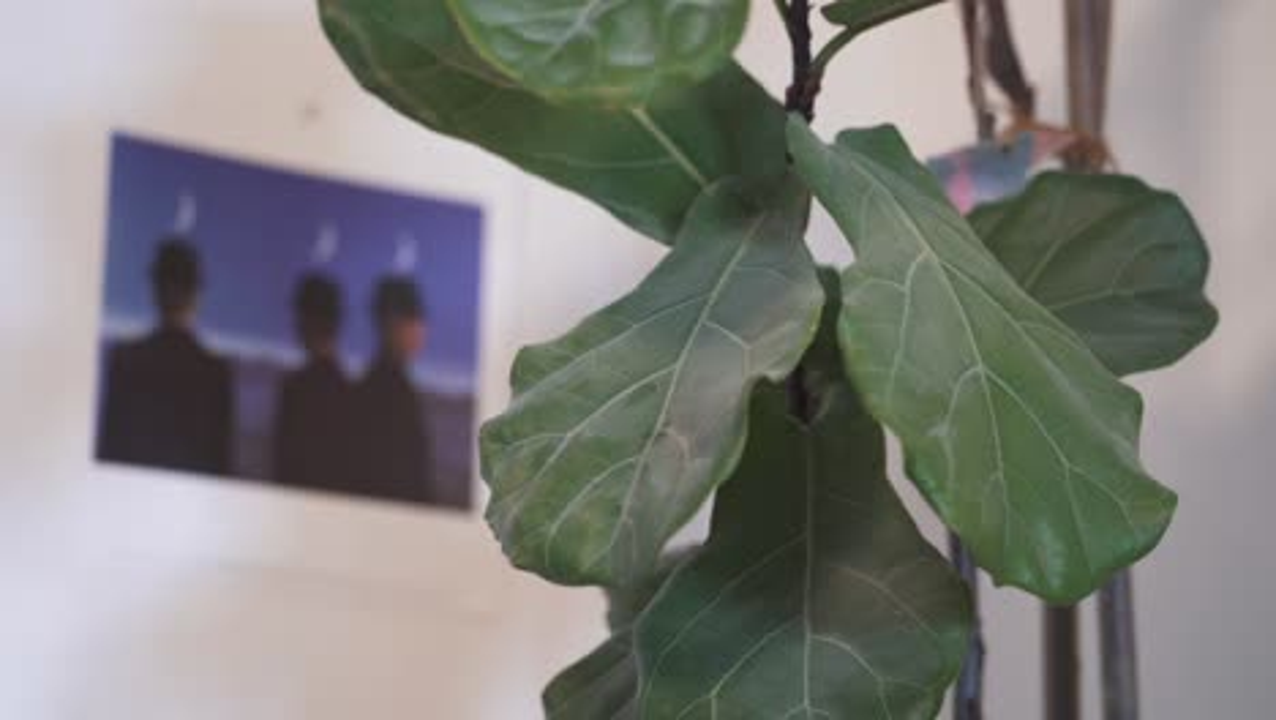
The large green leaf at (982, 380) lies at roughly 103.2 cm from the camera.
